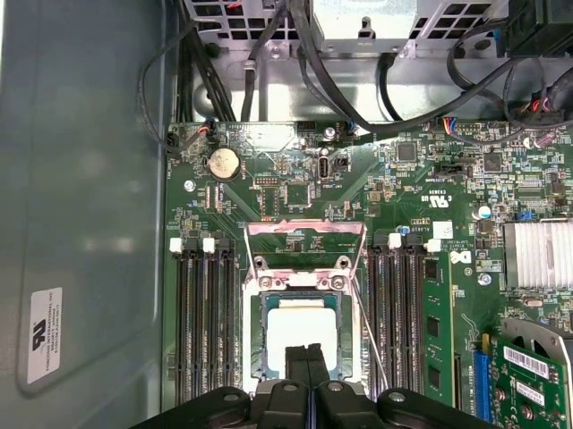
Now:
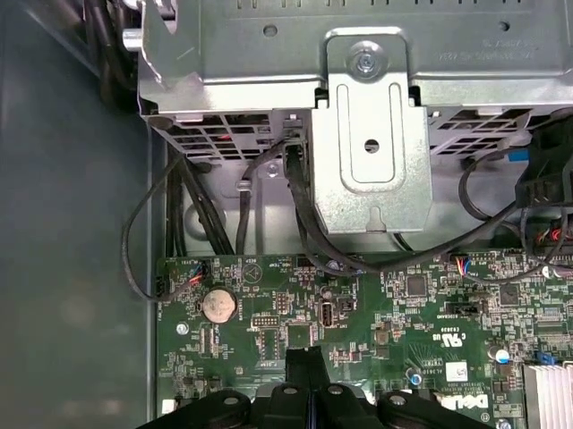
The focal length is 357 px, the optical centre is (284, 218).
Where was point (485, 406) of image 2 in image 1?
[468, 261]
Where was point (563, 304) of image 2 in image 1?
[542, 172]
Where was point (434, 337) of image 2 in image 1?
[423, 198]
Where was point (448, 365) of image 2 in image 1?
[435, 223]
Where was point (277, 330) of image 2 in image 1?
[277, 188]
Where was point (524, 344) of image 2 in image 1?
[505, 207]
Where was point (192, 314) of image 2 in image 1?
[199, 173]
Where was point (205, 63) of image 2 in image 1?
out of view
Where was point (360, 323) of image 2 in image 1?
[354, 184]
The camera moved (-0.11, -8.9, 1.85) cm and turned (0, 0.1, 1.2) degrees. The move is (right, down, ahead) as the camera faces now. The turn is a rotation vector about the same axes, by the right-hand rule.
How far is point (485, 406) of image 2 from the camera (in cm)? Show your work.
Match in image 1: (468, 261)
Lens distortion: small
Without the rotation = (468, 261) rotated by (0, -0.1, -1.2) degrees = (468, 257)
Shift in y = 257 - 406 = -149 px
Pixels from centre = 257 - 218 = 39 px
Depth = (focal length * move down - pixels from centre * move ahead) / shift = (357 * (-8.9) - 39 * 1.85) / (-149) = (-3177.3 - 72.15) / (-149) = -3249.45 / (-149) = 21.8 cm
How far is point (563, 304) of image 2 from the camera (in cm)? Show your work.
Match in image 1: (542, 172)
Lens distortion: small
Without the rotation = (542, 172) rotated by (0, -0.1, -1.2) degrees = (540, 167)
Shift in y = 167 - 304 = -137 px
Pixels from centre = 167 - 218 = -51 px
Depth = (focal length * move down - pixels from centre * move ahead) / shift = (357 * (-8.9) - (-51) * 1.85) / (-137) = (-3177.3 - (-94.35)) / (-137) = -3082.95 / (-137) = 22.5 cm
